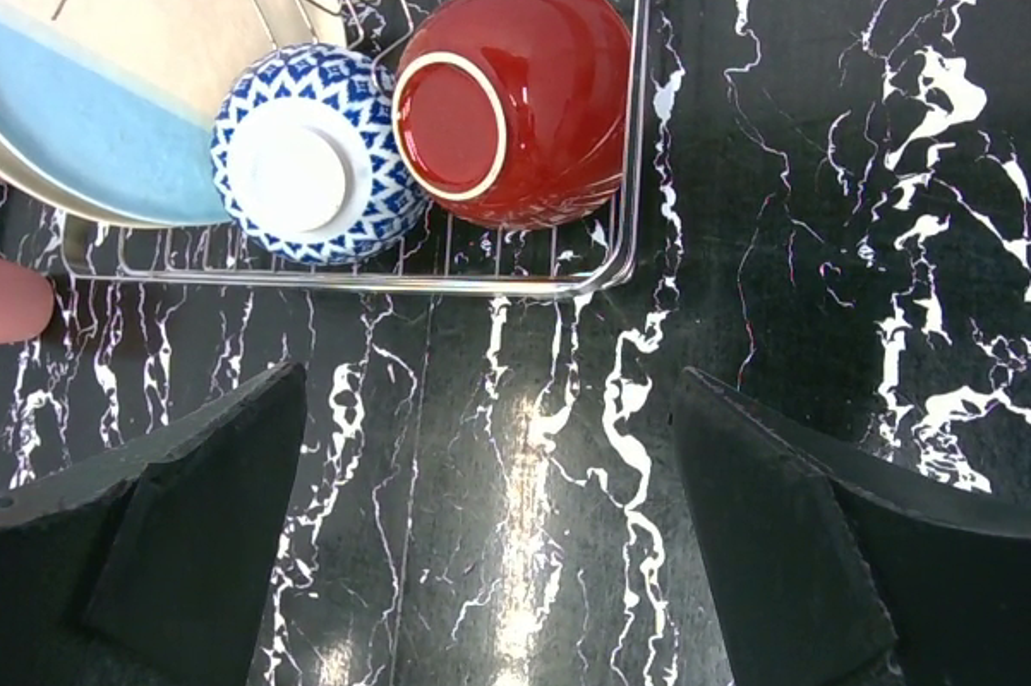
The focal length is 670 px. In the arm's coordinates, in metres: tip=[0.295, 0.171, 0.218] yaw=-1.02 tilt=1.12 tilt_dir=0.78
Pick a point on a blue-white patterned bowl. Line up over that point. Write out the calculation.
Blue-white patterned bowl: pixel (316, 182)
Going straight down, the gripper lands at: (660, 409)
Offset right in the picture: about -0.128 m
Offset up in the picture: about 0.102 m
Picture right, in the arm's axes = (cos(yaw), sin(yaw)) = (cos(-1.02), sin(-1.02)) = (0.523, -0.852)
Picture up, in the arm's axes = (-sin(yaw), cos(yaw)) = (0.852, 0.523)
Move = offset right * picture right + offset up * picture up = -0.128 * (0.523, -0.852) + 0.102 * (0.852, 0.523) = (0.020, 0.162) m
Target = tip + move = (0.295, 0.171) + (0.020, 0.162) = (0.315, 0.333) m
Length of the move = sqrt(0.020^2 + 0.162^2) = 0.163 m
Lined up before moving (within 0.02 m)? 0.163 >= 0.02, so no
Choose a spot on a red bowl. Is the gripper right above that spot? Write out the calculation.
Red bowl: pixel (510, 91)
Going straight down, the gripper lands at: (660, 409)
Offset right in the picture: about -0.026 m
Offset up in the picture: about 0.116 m
Picture right, in the arm's axes = (cos(yaw), sin(yaw)) = (cos(-1.02), sin(-1.02)) = (0.523, -0.852)
Picture up, in the arm's axes = (-sin(yaw), cos(yaw)) = (0.852, 0.523)
Move = offset right * picture right + offset up * picture up = -0.026 * (0.523, -0.852) + 0.116 * (0.852, 0.523) = (0.085, 0.083) m
Target = tip + move = (0.295, 0.171) + (0.085, 0.083) = (0.380, 0.254) m
Length of the move = sqrt(0.085^2 + 0.083^2) = 0.119 m
Lined up (within 0.02 m)? 0.119 >= 0.02, so no
